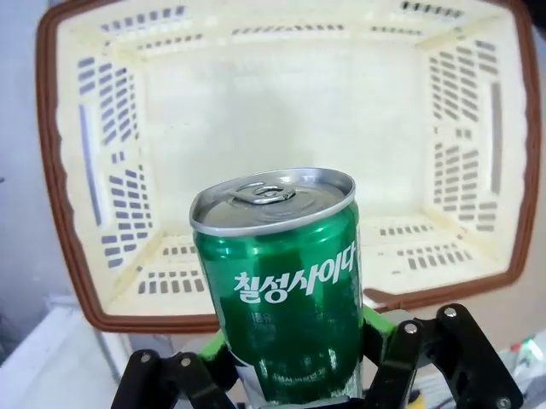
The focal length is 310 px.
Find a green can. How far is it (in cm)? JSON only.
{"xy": [277, 273], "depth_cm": 8.4}
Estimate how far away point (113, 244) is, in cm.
25.7
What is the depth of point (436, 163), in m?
0.35
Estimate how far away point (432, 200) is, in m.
0.38
